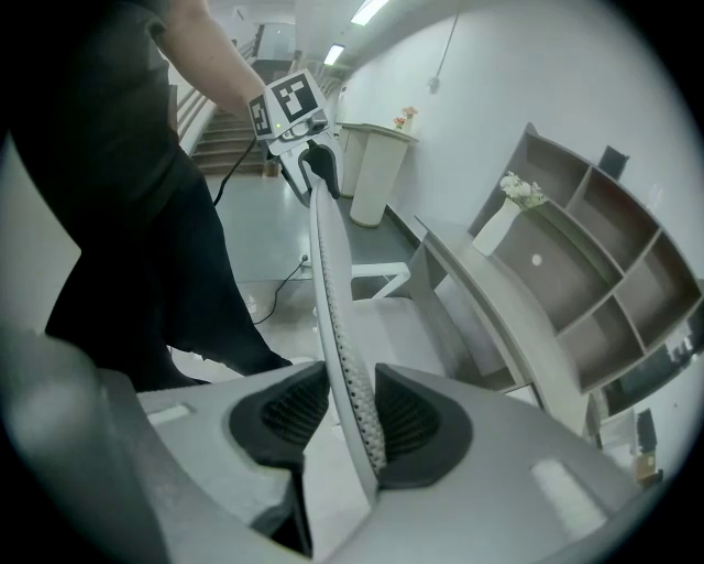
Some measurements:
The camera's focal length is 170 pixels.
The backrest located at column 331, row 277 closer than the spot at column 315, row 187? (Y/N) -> Y
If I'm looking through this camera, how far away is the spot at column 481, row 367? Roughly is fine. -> 28 inches
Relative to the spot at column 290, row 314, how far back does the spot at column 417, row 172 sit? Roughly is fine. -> 8 inches
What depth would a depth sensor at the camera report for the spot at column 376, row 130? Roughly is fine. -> 35 inches
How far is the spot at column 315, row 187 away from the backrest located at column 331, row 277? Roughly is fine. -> 8 inches
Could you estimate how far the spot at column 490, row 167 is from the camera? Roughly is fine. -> 26 inches
